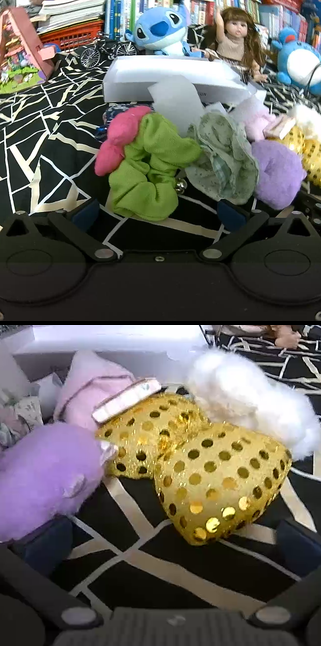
1. Can you tell how far the gold sequin bow at 208,468 is from the camera? Use a full sentence.
The estimated depth of the gold sequin bow at 208,468 from the camera is 15.5 cm.
2. quick q: the surface at 279,387 under 40 cm from the cam? Return a boolean.
true
3. Looking at this photo, is the surface at 86,328 or the surface at 54,424 farther from where the picture was taken? Use a full sentence.
Comparing the surface at 86,328 with the surface at 54,424, the object at greater depth is the surface at 86,328.
4. How long would a straight line from the gold sequin bow at 208,468 to the surface at 202,417 be? Use a full sentence.
The distance separating the gold sequin bow at 208,468 and the surface at 202,417 is roughly 5.0 cm.
5. I wonder if the surface at 205,393 is further away from the camera than the surface at 147,532. Return a boolean.
true
6. Where along the depth axis is the surface at 202,417, counting from the camera? Use a full sentence.
Seen from the camera, the surface at 202,417 lies at a depth of 19.3 cm.
